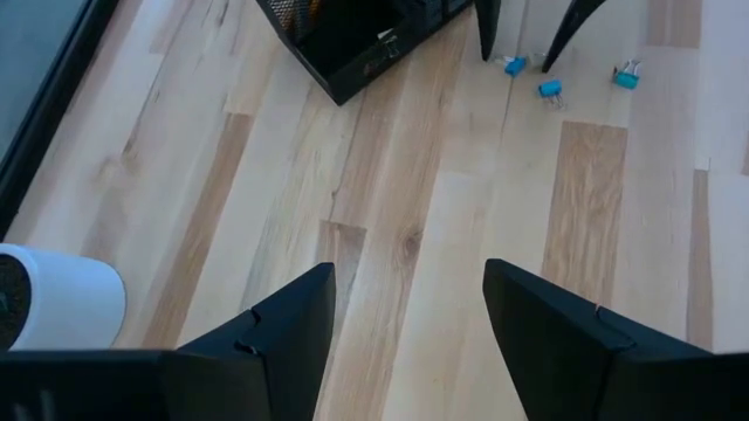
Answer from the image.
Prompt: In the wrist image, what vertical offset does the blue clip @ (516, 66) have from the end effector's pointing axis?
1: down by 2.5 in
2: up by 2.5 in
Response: 2

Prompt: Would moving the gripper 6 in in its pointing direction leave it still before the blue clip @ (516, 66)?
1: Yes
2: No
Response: 1

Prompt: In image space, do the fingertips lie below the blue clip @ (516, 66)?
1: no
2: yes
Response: 2

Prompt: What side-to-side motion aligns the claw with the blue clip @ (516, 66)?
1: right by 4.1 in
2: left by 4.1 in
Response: 1

